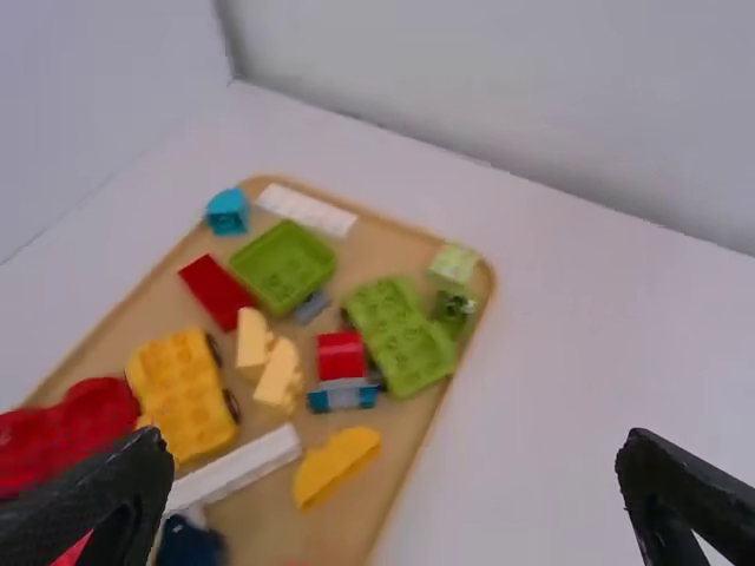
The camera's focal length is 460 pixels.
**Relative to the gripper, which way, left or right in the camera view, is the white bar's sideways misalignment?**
Left

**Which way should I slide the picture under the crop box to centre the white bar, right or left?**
Right

